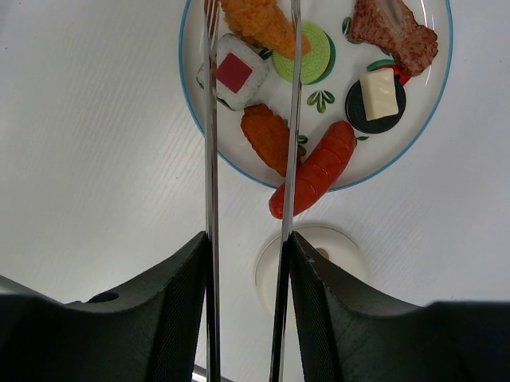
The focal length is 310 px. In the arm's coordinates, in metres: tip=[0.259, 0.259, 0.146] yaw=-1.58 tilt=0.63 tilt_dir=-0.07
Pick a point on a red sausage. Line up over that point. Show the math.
Red sausage: pixel (315, 171)
Going straight down, the gripper lands at: (243, 180)
Offset right in the image ≈ 0.054 m
Offset up in the image ≈ 0.015 m
Image right, in the arm's axes = (cos(yaw), sin(yaw)) = (cos(-1.58), sin(-1.58)) = (-0.009, -1.000)
Image up, in the arm's axes = (-sin(yaw), cos(yaw)) = (1.000, -0.009)
Move = offset right × image right + offset up × image up = 0.054 × (-0.009, -1.000) + 0.015 × (1.000, -0.009) = (0.015, -0.054) m
Target = tip + move = (0.259, 0.259) + (0.015, -0.054) = (0.274, 0.205) m
Distance to move = √(0.015² + (-0.054)²) = 0.056 m
Already lined up (within 0.02 m)? 0.056 ≥ 0.02, so no
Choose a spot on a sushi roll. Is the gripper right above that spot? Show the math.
Sushi roll: pixel (234, 72)
Going straight down, the gripper lands at: (243, 180)
Offset right in the image ≈ -0.006 m
Offset up in the image ≈ 0.086 m
Image right, in the arm's axes = (cos(yaw), sin(yaw)) = (cos(-1.58), sin(-1.58)) = (-0.009, -1.000)
Image up, in the arm's axes = (-sin(yaw), cos(yaw)) = (1.000, -0.009)
Move = offset right × image right + offset up × image up = -0.006 × (-0.009, -1.000) + 0.086 × (1.000, -0.009) = (0.086, 0.005) m
Target = tip + move = (0.259, 0.259) + (0.086, 0.005) = (0.345, 0.264) m
Distance to move = √(0.086² + 0.005²) = 0.086 m
Lined up (within 0.02 m)? 0.086 ≥ 0.02, so no
